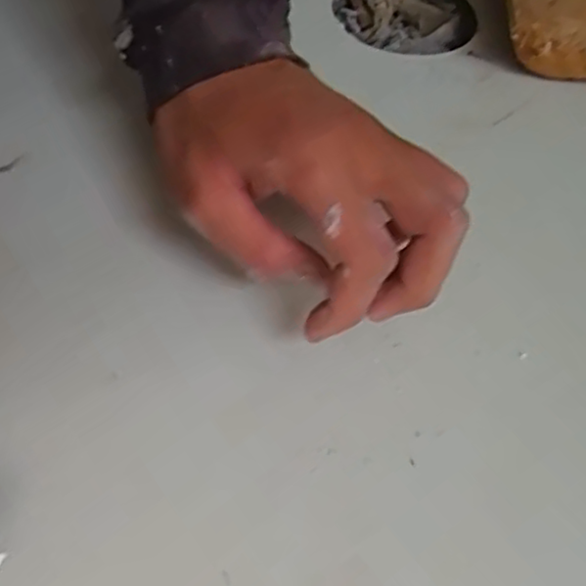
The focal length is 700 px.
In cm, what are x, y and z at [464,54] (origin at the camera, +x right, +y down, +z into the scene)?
(10.0, -14.0, 39.9)

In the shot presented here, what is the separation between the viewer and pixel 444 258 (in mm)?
245

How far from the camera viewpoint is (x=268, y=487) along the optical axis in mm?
258

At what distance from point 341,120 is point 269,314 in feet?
0.290

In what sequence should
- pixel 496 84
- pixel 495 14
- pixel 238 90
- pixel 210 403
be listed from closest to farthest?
pixel 238 90 < pixel 210 403 < pixel 496 84 < pixel 495 14

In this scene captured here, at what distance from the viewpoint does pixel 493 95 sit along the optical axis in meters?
0.376

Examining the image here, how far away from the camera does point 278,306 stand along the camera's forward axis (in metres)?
0.295

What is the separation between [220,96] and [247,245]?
55mm

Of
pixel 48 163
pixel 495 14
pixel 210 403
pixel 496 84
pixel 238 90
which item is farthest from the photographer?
pixel 495 14

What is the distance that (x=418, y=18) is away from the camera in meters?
0.459

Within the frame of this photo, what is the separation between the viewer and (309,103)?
249mm

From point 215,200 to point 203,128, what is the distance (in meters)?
0.026

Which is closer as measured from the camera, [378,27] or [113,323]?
[113,323]

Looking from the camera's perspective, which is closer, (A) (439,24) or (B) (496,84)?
(B) (496,84)

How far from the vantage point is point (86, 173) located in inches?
12.99

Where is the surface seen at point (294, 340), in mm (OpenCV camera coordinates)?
(1, 20, 290)

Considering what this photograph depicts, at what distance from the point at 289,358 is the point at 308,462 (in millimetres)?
42

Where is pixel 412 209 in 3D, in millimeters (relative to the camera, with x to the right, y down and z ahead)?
(42, -29, 241)

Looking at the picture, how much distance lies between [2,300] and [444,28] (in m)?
0.324

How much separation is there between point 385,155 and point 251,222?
55 millimetres

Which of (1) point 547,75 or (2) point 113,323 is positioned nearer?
(2) point 113,323

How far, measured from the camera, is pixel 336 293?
242mm

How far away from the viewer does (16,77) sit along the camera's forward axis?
0.372m
